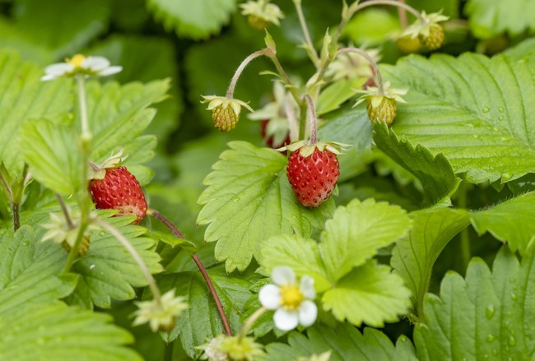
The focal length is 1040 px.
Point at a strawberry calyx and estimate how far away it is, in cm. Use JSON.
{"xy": [311, 147], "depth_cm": 22.8}
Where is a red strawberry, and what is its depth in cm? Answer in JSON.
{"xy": [313, 176], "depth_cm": 22.6}
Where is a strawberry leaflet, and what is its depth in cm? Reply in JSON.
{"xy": [251, 204], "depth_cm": 23.2}
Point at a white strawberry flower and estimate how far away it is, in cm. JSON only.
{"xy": [81, 67], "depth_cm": 19.7}
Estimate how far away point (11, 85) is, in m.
0.274
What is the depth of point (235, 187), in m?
0.236
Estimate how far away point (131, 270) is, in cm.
20.9
